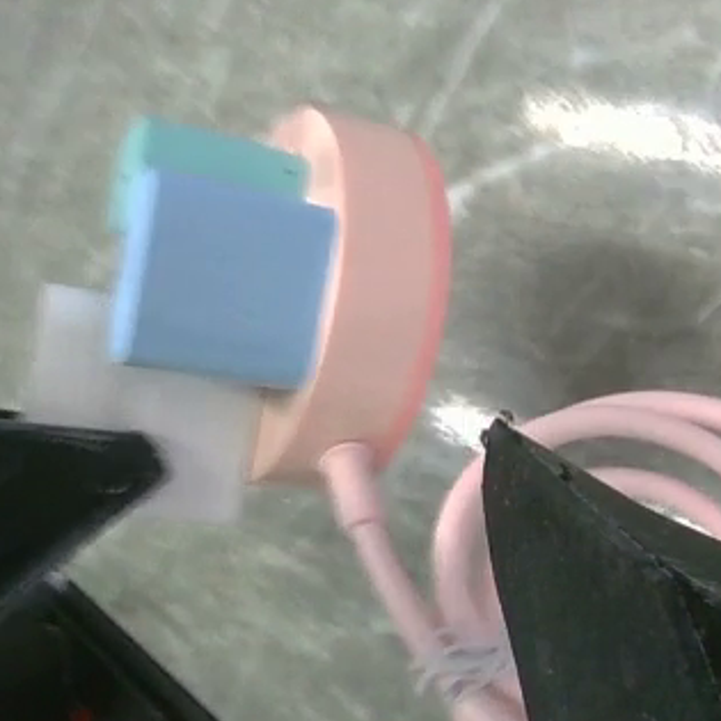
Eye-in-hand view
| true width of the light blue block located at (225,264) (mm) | 43 |
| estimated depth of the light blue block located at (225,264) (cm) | 18.6 |
